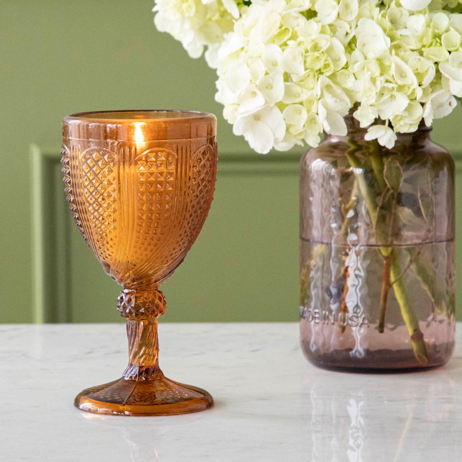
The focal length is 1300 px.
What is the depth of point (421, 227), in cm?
81.4
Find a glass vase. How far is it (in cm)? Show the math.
Position in the image: (377, 252)
Edge pixels: (350, 116), (377, 369)
Size in pixels = √((377 - 350)² + (369 - 116)²) = 254 px
Actual size ≈ 16.0 cm
Depth = focal length × actual size / size in pixels = 1300 × 16.0 / 254 = 81.9 cm
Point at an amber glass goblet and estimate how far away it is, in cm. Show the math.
Position in the image: (140, 231)
Edge pixels: (138, 111), (143, 414)
Size in pixels = √((143 - 138)² + (414 - 111)²) = 303 px
Actual size ≈ 17.0 cm
Depth = focal length × actual size / size in pixels = 1300 × 17.0 / 303 = 72.9 cm
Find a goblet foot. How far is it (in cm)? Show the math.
Position in the image: (144, 398)
Edge pixels: (76, 398), (211, 398)
Size in pixels = 211 - 76 = 135 px
Actual size ≈ 7.7 cm
Depth = focal length × actual size / size in pixels = 1300 × 7.7 / 135 = 74.1 cm
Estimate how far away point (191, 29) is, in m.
0.866
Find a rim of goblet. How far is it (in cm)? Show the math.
Position in the image: (140, 125)
Edge pixels: (63, 125), (216, 124)
Size in pixels = √((216 - 63)² + (125 - 124)²) = 153 px
Actual size ≈ 8.5 cm
Depth = focal length × actual size / size in pixels = 1300 × 8.5 / 153 = 72.2 cm
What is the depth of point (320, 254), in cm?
82.7
